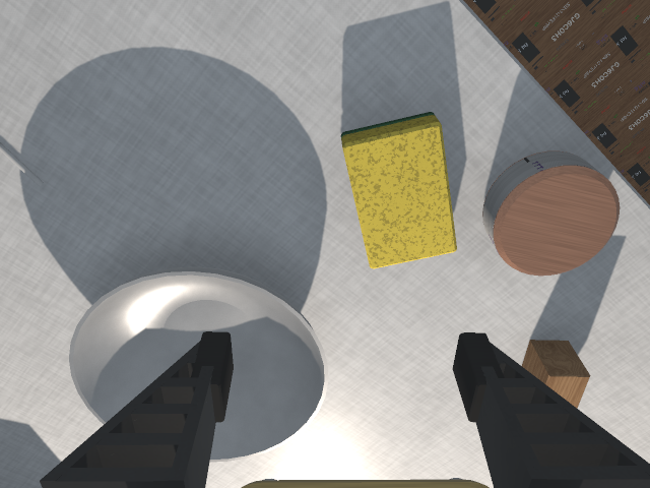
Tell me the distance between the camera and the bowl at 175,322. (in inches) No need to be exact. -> 17 inches
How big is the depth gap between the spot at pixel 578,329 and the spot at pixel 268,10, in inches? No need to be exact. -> 5 inches
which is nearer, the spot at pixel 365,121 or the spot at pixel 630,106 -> the spot at pixel 365,121
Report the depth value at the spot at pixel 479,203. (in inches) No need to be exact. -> 15 inches
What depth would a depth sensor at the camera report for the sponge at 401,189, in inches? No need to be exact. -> 14 inches
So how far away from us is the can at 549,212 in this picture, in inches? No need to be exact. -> 14 inches
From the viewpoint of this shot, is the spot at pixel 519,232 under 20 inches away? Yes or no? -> yes
